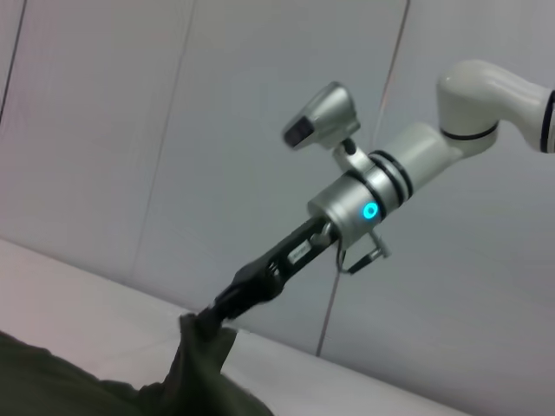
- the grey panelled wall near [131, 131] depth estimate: 97.2 cm.
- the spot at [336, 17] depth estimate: 84.3 cm.
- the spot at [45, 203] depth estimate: 102.6 cm.
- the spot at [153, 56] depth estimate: 96.0 cm.
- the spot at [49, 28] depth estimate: 102.5 cm.
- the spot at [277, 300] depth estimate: 85.1 cm.
